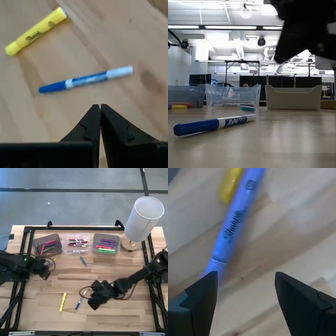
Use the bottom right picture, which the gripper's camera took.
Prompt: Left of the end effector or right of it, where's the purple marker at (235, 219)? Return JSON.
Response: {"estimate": "left"}

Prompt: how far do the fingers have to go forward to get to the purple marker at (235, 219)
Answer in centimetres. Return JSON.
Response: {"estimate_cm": 3.6}

